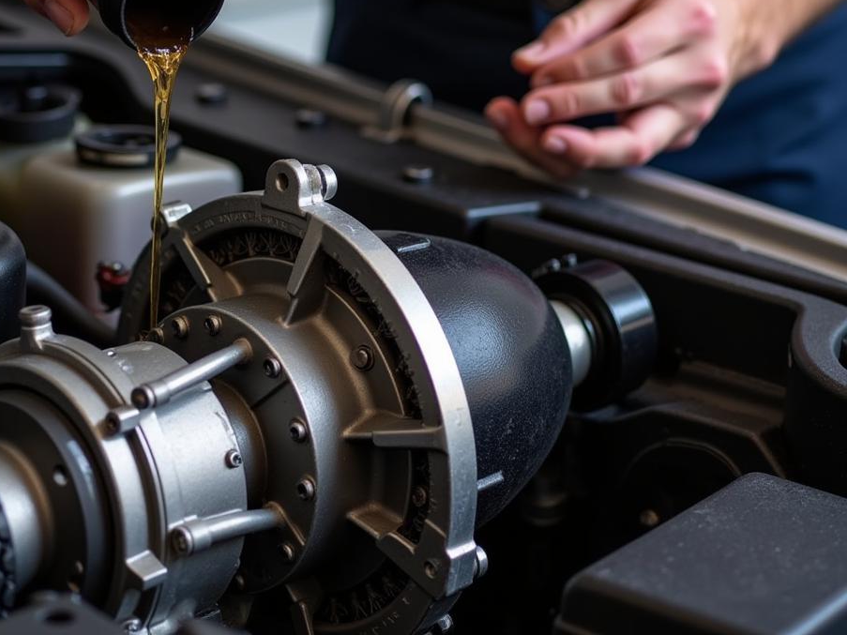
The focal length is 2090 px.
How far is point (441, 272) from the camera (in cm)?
120.1
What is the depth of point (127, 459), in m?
1.10
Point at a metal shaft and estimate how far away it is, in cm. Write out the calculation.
Location: (190, 376)
Endpoints: (133, 403), (249, 347)
Apparent size = √((249 − 133)² + (403 − 347)²) = 129 px
Physical size ≈ 6.9 cm
Depth = focal length × physical size ÷ apparent size = 2090 × 6.9 ÷ 129 = 111.8 cm
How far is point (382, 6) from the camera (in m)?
2.02
